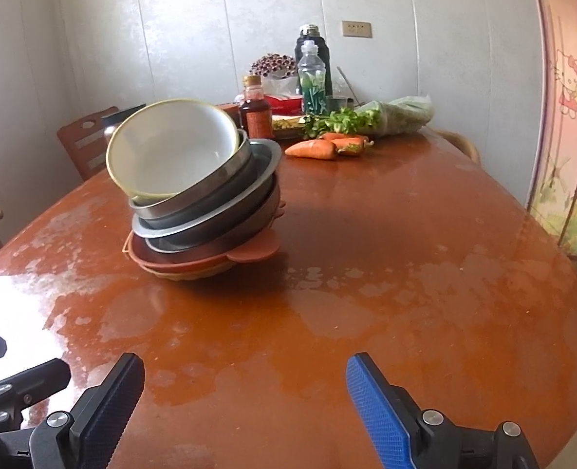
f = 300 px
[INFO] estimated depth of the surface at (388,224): 31.0 cm
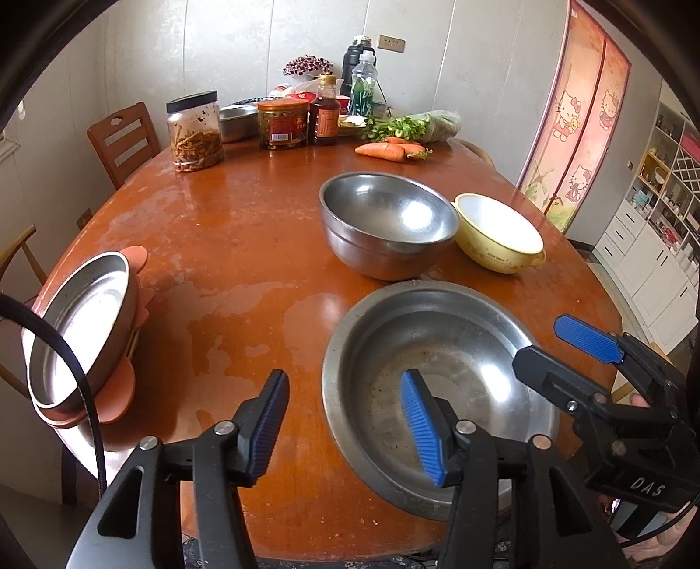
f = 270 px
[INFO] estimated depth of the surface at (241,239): 25.2 cm
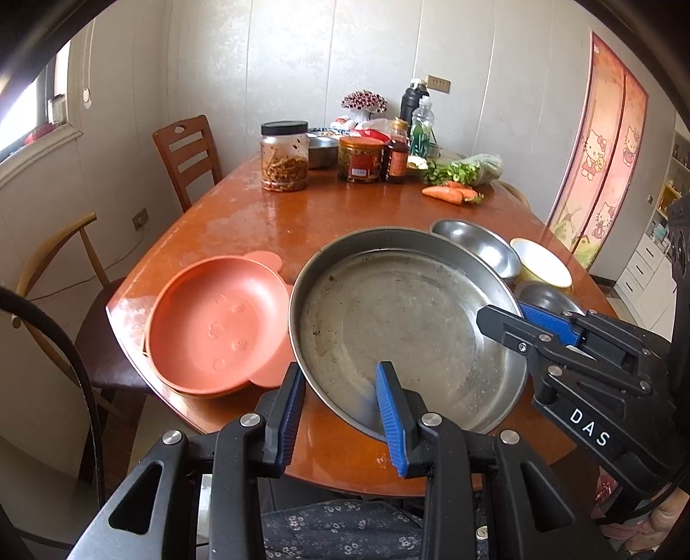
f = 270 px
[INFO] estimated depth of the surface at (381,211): 44.3 cm
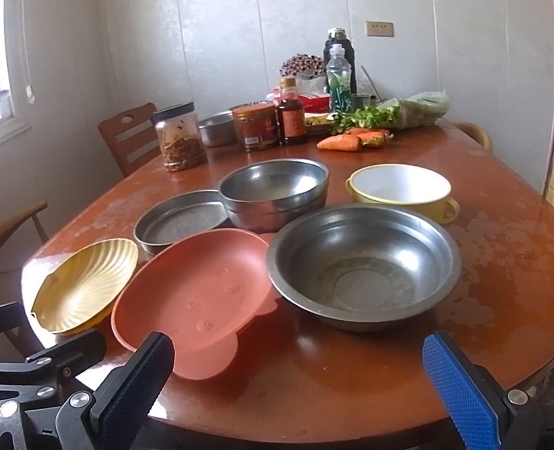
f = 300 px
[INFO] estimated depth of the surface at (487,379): 6.5 cm
